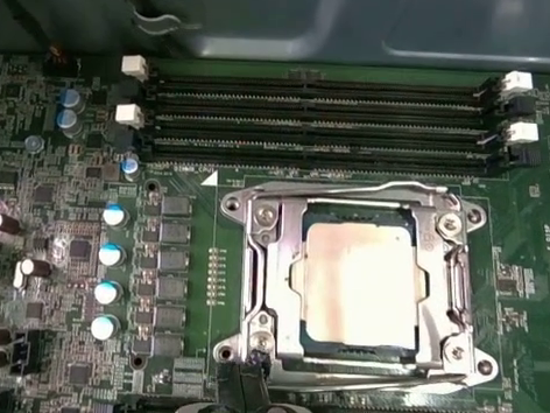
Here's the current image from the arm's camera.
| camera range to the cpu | 16.9 centimeters |
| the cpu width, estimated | 4.8 centimeters |
